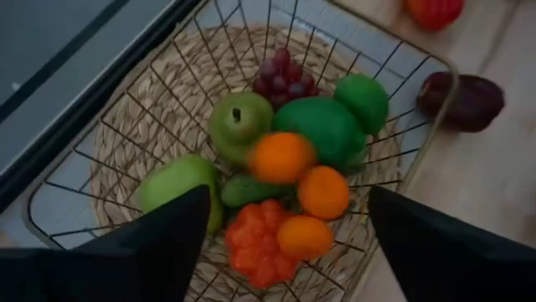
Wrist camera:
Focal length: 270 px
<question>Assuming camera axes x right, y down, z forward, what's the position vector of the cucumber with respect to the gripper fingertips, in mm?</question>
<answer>(-34, 18, 153)</answer>
